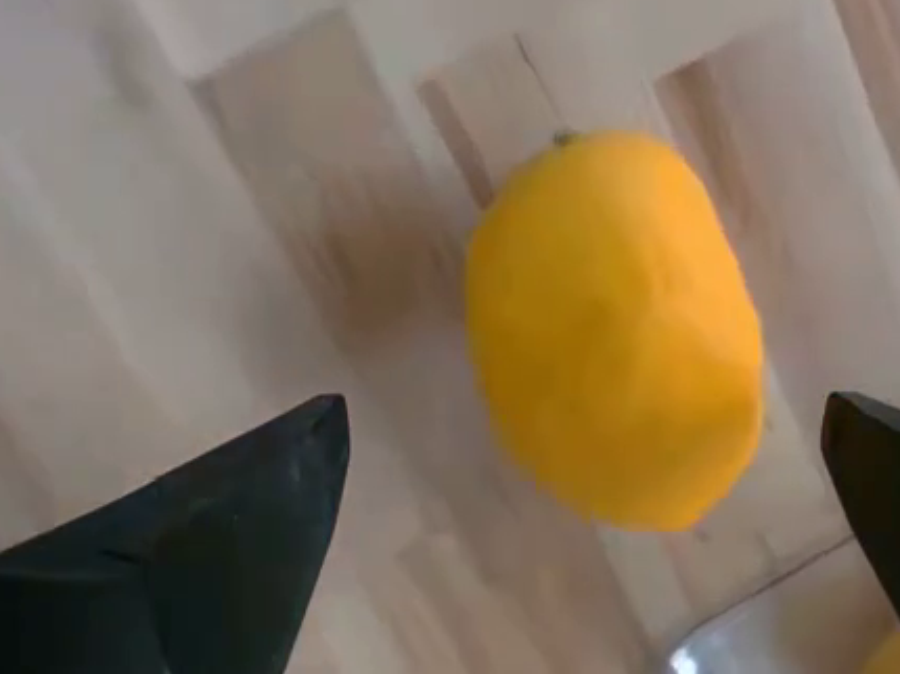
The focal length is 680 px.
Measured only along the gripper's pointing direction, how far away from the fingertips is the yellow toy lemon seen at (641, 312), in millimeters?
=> 14 mm
